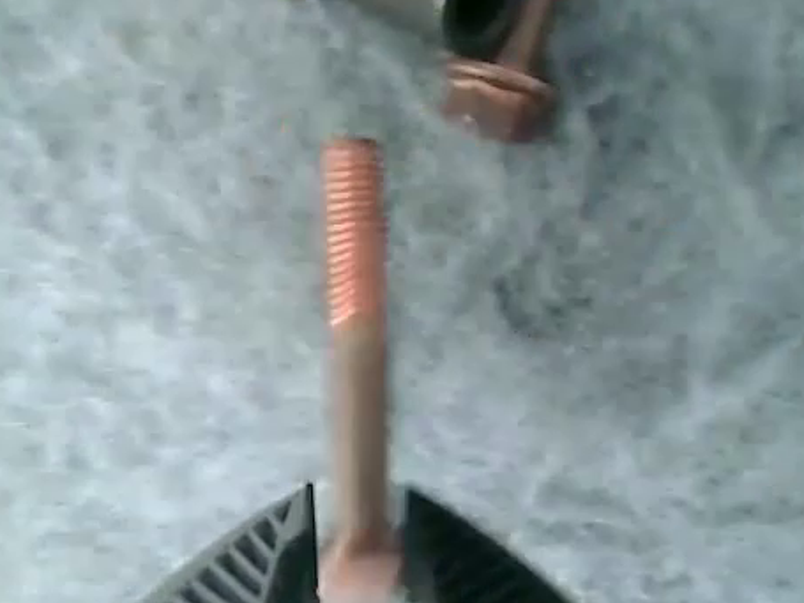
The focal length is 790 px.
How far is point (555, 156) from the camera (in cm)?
16.1
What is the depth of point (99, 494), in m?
0.21
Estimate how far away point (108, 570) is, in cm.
21.1
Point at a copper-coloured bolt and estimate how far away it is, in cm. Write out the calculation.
Position in the image: (500, 98)
Opposite edges: (449, 64), (537, 67)
Size in the image = √((537 - 449)² + (67 - 64)²) = 88 px
Actual size ≈ 1.7 cm
Depth = focal length × actual size / size in the image = 790 × 1.7 / 88 = 15.3 cm
